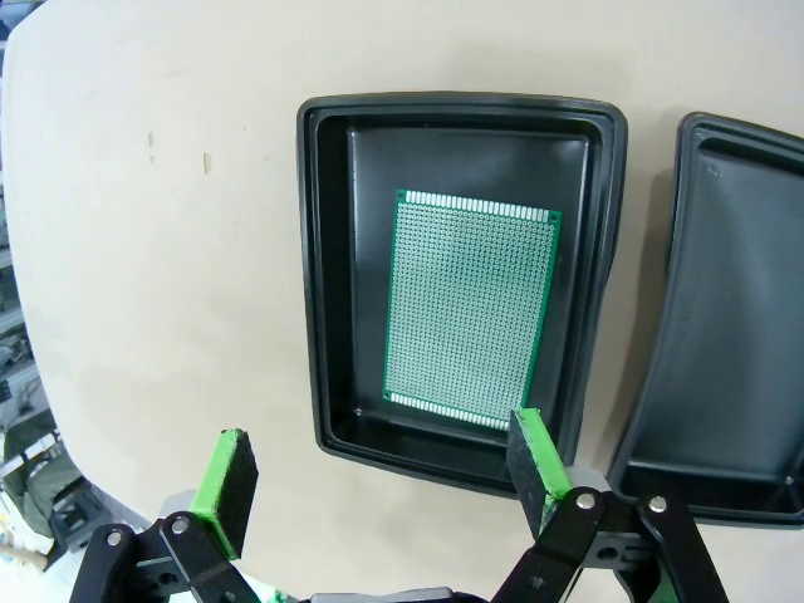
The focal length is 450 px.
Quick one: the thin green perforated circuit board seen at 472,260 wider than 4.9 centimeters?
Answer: Yes
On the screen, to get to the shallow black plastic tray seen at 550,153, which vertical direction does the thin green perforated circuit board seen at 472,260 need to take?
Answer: Up
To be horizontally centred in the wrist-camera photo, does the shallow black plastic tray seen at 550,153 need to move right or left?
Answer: Left
